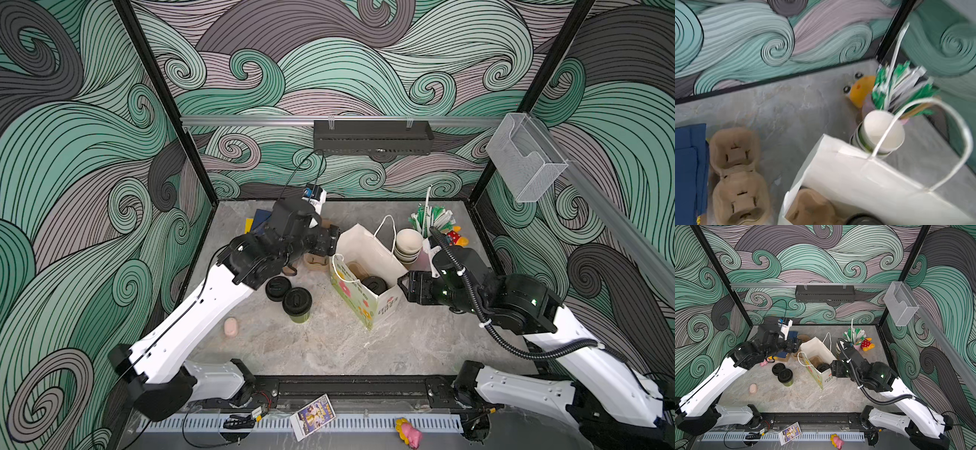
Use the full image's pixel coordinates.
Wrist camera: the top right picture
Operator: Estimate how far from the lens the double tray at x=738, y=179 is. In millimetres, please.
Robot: 370
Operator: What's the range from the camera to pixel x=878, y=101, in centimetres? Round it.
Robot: 43
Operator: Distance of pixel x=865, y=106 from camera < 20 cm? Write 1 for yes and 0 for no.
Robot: 0
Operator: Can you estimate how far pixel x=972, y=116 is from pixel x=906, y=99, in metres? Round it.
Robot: 0.34
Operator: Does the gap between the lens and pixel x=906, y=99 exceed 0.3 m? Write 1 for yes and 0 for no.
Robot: 1
